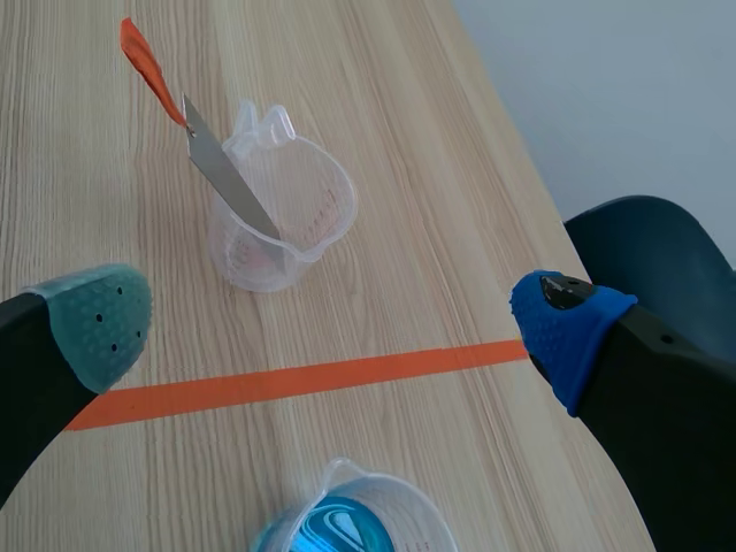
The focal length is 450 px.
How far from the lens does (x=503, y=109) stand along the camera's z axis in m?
0.64

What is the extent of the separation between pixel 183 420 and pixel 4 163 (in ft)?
0.71

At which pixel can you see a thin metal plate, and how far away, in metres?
(227, 169), 0.277 metres

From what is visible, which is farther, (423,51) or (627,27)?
(627,27)

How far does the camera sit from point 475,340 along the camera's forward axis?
41.2cm

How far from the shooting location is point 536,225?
0.54 meters

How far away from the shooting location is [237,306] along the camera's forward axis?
0.33 metres

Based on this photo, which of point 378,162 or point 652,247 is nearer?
point 378,162

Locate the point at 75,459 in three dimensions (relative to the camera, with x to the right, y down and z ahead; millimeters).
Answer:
(-166, 103, 246)

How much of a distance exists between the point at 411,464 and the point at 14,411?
0.29 m

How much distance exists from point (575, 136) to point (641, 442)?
1.07 meters

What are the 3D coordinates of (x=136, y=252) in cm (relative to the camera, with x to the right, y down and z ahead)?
(-16.8, -1.5, 31.4)

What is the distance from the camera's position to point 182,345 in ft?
0.98

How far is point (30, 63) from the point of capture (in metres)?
0.35

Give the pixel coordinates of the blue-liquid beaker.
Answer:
(358, 521)

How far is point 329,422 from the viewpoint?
1.043ft

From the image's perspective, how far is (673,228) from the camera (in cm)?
57.0

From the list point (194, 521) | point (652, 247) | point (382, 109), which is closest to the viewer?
point (194, 521)

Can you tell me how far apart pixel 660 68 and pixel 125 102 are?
36.62 inches
